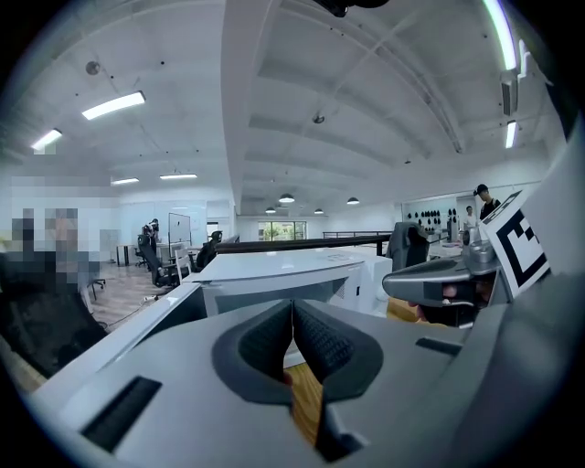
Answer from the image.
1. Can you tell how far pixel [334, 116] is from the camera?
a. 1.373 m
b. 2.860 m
b
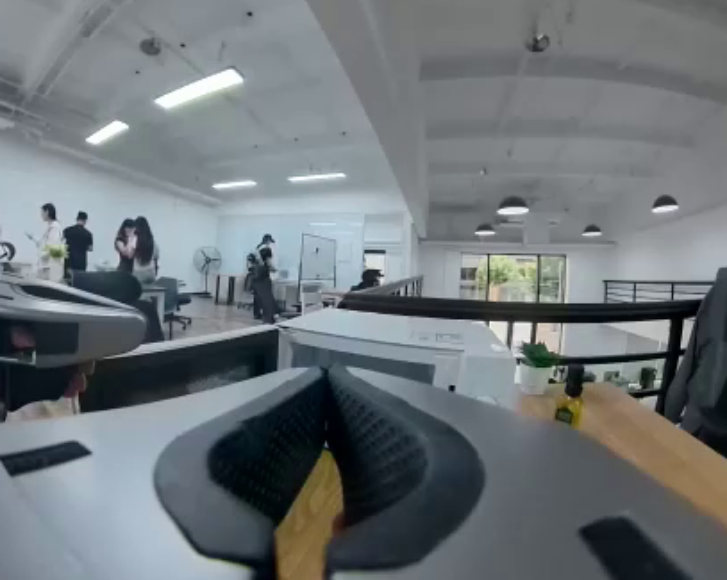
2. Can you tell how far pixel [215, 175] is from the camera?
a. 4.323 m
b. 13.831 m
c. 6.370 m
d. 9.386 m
c
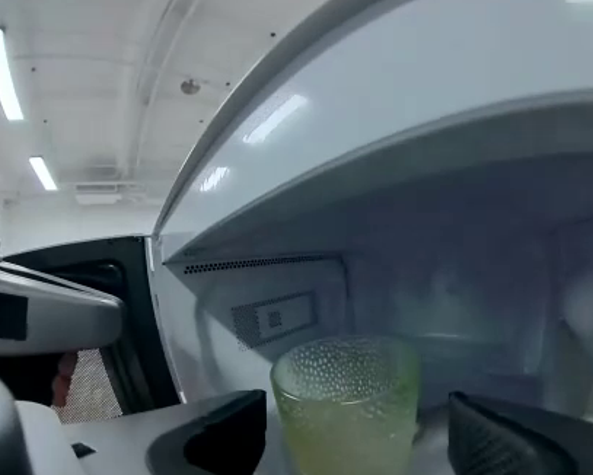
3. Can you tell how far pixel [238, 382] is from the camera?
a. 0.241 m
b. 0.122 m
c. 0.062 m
a
